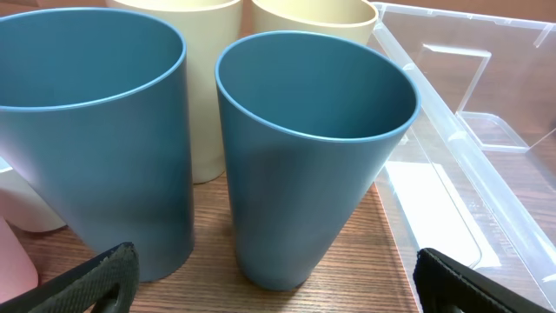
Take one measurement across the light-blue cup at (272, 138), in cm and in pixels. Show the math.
Physical size ≈ 7.5 cm
Opposite edges: (219, 103), (361, 197)
Apparent size = sqrt((361 - 219)^2 + (197 - 103)^2) = 170 px
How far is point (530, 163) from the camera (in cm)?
36.1
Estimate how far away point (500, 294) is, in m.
0.064
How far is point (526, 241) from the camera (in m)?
0.134
